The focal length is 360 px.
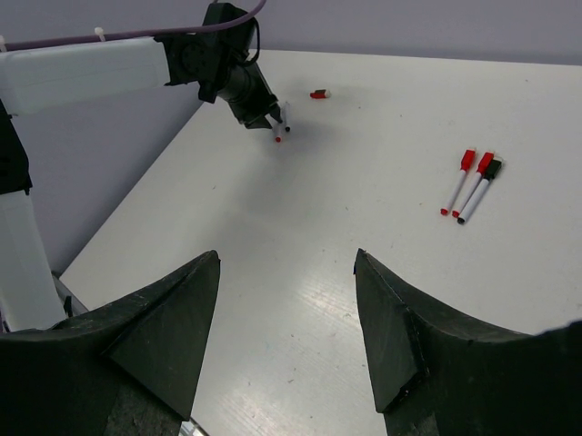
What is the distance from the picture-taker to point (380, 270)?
11.7 cm

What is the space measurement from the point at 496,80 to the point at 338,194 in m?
0.313

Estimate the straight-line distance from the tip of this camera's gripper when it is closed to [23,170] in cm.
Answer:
35.5

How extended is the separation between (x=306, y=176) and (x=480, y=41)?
1.198 ft

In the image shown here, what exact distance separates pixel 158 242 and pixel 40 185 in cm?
25.4

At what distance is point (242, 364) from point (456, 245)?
0.322m

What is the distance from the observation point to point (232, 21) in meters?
0.481

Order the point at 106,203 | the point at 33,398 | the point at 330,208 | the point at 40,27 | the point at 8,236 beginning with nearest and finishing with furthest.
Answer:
the point at 33,398
the point at 8,236
the point at 330,208
the point at 40,27
the point at 106,203

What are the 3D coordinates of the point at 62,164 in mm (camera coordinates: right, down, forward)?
(-463, -100, 694)

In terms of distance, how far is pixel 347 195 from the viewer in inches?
21.98

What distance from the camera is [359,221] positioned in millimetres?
527

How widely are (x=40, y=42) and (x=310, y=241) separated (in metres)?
0.402

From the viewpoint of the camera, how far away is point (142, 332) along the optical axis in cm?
7.9

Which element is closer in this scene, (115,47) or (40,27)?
(115,47)

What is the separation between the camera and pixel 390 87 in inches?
25.48

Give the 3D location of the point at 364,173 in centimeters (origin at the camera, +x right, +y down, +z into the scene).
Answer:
(10.5, -6.8, 56.8)

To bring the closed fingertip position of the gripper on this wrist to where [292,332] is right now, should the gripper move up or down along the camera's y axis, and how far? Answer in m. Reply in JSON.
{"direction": "down", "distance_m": 0.137}

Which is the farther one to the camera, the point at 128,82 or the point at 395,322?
the point at 128,82

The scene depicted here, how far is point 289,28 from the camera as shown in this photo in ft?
2.639

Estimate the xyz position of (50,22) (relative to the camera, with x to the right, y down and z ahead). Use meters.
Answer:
(-0.433, -0.339, 0.617)

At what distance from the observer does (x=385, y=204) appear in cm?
52.4

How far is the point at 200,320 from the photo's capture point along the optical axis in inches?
4.72

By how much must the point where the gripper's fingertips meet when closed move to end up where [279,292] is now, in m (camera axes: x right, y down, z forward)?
(-0.022, 0.091, 0.366)

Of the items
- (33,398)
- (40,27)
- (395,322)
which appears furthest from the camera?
(40,27)

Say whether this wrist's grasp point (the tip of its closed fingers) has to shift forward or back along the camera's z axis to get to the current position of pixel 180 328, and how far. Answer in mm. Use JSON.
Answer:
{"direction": "back", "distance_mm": 47}

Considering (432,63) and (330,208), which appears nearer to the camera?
(330,208)
